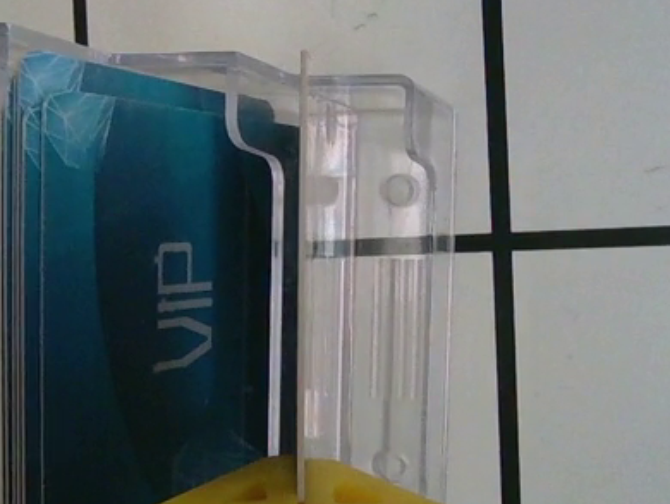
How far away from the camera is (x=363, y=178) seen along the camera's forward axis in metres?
0.152

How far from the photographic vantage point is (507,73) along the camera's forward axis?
0.145m

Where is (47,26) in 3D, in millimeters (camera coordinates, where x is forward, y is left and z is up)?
(170, 75, 58)

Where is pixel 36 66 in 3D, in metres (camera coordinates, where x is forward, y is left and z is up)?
(0.088, 0.040, 0.025)

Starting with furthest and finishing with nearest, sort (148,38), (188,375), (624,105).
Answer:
1. (148,38)
2. (624,105)
3. (188,375)

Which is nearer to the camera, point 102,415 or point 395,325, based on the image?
point 102,415

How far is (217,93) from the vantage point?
0.363ft

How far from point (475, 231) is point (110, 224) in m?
0.081

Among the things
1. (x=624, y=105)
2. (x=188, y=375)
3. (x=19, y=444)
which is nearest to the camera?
(x=19, y=444)

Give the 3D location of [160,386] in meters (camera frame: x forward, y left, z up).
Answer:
(0.105, 0.027, -0.021)

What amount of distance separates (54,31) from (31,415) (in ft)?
0.385

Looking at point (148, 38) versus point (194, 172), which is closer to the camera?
point (194, 172)

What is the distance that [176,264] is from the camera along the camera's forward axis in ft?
0.347

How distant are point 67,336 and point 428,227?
83 millimetres

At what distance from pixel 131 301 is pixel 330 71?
0.255 ft

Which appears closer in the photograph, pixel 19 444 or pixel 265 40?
pixel 19 444

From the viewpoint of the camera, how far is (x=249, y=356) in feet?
0.391

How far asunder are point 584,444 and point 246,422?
2.86 inches

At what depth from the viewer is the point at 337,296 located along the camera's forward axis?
0.505 feet

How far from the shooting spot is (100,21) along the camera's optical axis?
16.6cm

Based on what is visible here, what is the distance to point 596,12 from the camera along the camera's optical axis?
0.141 metres

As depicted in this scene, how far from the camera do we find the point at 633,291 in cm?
14.1
